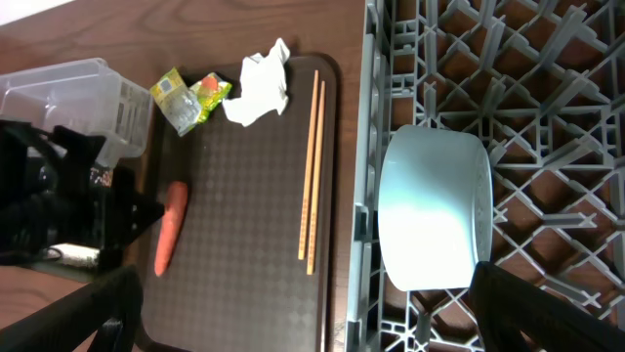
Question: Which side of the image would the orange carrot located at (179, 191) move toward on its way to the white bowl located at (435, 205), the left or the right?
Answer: right

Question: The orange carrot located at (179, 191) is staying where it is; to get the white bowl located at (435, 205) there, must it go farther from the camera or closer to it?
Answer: farther

